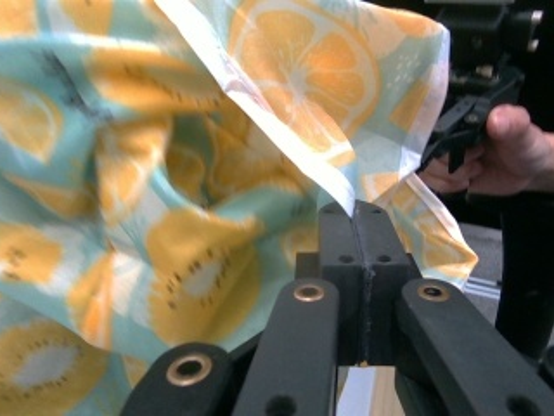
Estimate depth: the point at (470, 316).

63 millimetres

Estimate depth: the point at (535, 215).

357 millimetres

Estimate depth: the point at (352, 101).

150 millimetres

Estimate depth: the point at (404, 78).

149 millimetres

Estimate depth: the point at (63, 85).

112 millimetres

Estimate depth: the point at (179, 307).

116 millimetres

